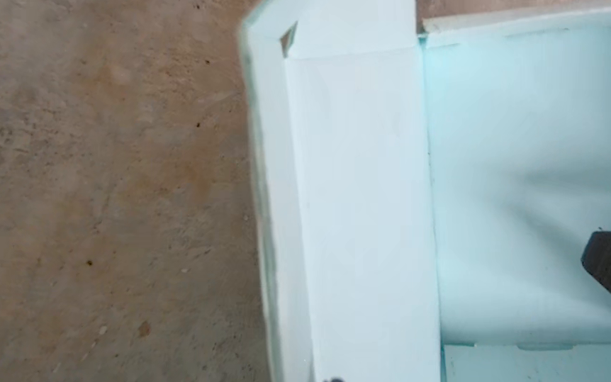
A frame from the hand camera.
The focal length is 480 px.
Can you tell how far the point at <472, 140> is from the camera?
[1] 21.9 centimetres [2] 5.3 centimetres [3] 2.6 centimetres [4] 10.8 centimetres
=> 1
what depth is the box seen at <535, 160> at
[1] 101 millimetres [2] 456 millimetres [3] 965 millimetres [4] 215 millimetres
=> 4
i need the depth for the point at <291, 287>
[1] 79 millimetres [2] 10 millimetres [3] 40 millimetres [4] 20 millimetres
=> 1
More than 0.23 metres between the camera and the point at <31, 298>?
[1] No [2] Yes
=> 1
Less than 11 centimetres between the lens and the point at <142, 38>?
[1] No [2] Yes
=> 1
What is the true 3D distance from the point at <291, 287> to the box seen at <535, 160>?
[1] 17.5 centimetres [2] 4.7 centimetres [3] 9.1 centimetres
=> 1
